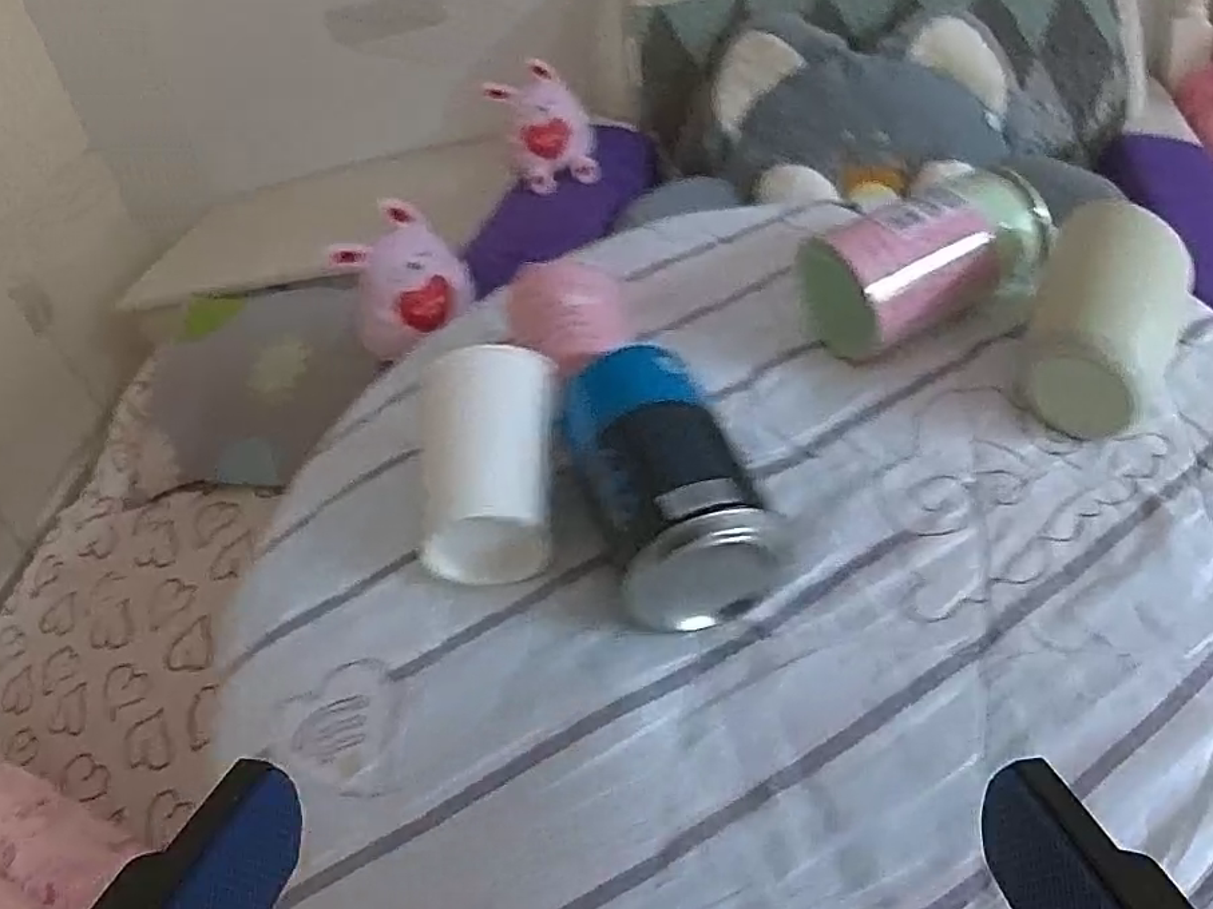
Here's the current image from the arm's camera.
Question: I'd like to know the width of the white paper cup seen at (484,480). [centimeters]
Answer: Roughly 5.6 cm

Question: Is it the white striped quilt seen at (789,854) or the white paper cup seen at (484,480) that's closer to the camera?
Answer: The white striped quilt

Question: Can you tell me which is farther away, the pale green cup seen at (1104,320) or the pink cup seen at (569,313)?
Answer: The pink cup

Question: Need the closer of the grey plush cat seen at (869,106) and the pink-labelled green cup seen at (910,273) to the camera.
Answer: The pink-labelled green cup

